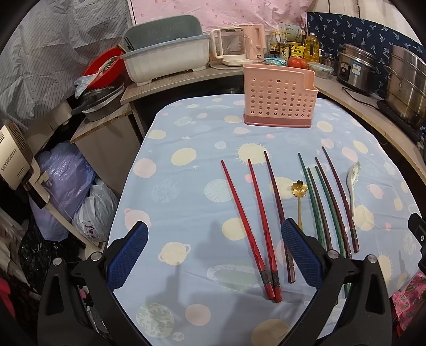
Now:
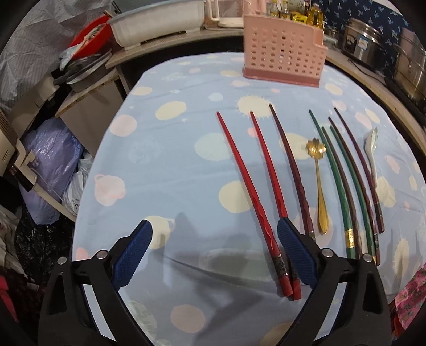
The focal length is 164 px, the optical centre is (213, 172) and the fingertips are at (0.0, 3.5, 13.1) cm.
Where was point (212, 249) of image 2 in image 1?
[216, 265]
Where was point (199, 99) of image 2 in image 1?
[206, 147]
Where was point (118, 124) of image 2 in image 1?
[140, 166]
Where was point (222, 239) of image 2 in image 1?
[223, 258]
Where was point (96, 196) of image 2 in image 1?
[126, 225]
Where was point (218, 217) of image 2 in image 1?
[221, 243]
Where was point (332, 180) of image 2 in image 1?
[311, 214]
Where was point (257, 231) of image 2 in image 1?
[249, 253]
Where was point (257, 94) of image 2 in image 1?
[255, 141]
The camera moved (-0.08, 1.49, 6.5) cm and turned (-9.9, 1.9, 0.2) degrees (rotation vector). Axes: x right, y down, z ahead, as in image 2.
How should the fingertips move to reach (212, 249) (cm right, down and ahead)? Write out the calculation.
In image 1: (216, 265)
Lens distortion: too large to triangulate
Depth by eye ~ 13.2 cm
Right of the camera ~ -0.1 cm
Down from the camera ~ 6.7 cm
From the fingertips = (right, down, depth) - fingertips = (-0.1, 6.7, 13.2) - (0.0, 3.5, 13.1) = (-0.1, 3.2, 0.1) cm
Between the fingers? no
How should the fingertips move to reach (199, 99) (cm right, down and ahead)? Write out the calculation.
In image 1: (206, 147)
Lens distortion: too large to triangulate
Depth by eye ~ 26.1 cm
Right of the camera ~ -2.5 cm
Down from the camera ~ -12.5 cm
From the fingertips = (right, down, depth) - fingertips = (-2.5, -12.5, 26.1) - (0.0, 3.5, 13.1) = (-2.5, -16.0, 13.0) cm
Between the fingers? no
